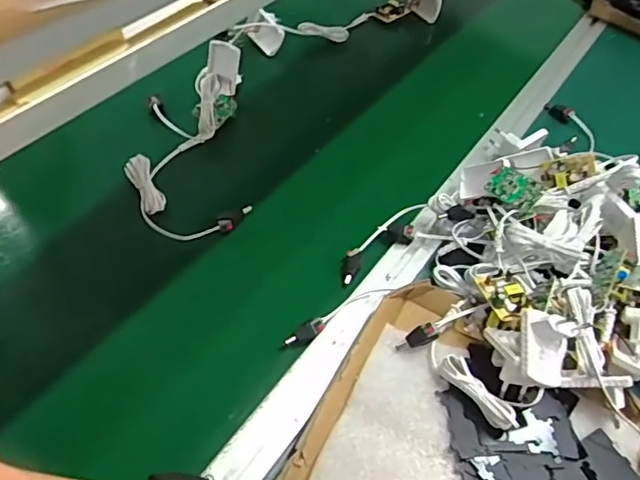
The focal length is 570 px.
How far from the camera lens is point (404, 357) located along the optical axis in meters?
0.503

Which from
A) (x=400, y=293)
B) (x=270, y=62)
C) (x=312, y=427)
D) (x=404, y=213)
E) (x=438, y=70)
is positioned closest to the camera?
(x=312, y=427)

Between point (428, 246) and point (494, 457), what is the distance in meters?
0.231

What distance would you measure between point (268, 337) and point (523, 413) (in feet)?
0.779

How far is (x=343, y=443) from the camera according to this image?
451mm

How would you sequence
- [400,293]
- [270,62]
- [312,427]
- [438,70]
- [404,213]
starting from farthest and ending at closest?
[438,70]
[270,62]
[404,213]
[400,293]
[312,427]

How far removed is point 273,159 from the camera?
2.625ft

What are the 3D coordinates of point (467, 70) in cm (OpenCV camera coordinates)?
(22.3, -25.7, 86.7)

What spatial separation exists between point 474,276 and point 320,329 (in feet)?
0.521

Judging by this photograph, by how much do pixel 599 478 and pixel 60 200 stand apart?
65.8 centimetres

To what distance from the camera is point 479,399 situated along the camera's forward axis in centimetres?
47.1

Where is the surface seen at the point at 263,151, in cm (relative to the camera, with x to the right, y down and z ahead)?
(-7.9, -12.3, 79.8)

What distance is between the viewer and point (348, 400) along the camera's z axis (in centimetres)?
47.3

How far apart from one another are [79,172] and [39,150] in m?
0.053

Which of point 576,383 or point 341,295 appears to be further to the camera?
point 341,295

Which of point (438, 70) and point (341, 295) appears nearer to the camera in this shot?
point (341, 295)

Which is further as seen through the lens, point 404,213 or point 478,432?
point 404,213

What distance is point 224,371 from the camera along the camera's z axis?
1.597 feet

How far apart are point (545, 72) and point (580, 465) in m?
0.604

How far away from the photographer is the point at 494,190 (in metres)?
0.581

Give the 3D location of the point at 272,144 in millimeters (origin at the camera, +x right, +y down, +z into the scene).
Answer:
(-66, -134, 801)

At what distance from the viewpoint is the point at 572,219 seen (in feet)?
1.909

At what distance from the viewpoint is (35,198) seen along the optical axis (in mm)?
704
